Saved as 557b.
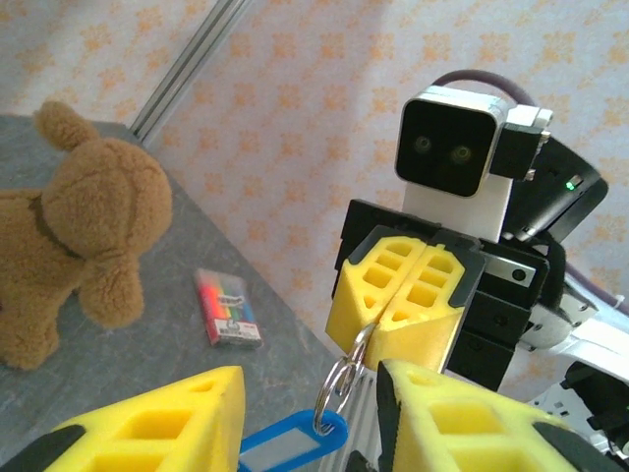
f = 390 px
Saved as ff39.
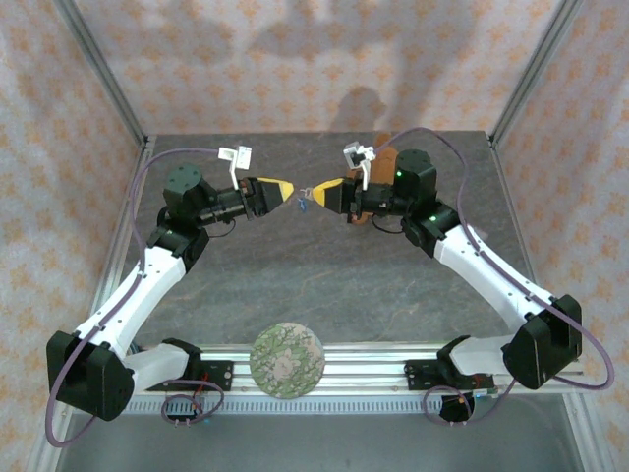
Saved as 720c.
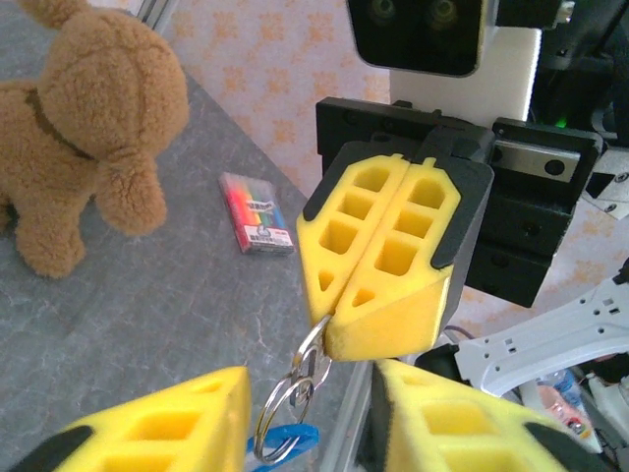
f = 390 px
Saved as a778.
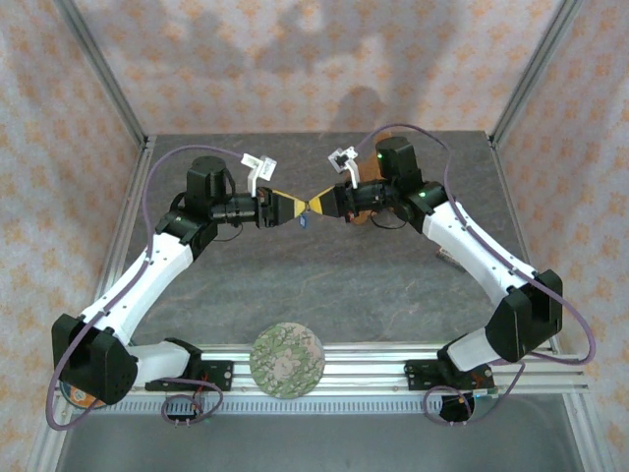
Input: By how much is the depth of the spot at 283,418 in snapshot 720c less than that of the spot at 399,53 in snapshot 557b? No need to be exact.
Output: 10 in
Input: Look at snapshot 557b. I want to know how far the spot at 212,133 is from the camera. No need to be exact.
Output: 32 in
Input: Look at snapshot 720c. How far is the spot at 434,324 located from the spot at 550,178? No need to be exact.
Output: 3 in
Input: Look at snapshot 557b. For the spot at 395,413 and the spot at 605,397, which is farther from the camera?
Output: The spot at 605,397
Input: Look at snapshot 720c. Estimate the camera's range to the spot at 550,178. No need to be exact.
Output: 5 in
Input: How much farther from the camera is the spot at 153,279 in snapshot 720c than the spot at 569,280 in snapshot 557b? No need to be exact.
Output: 4 in
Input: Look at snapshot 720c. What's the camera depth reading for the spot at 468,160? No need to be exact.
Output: 5 in
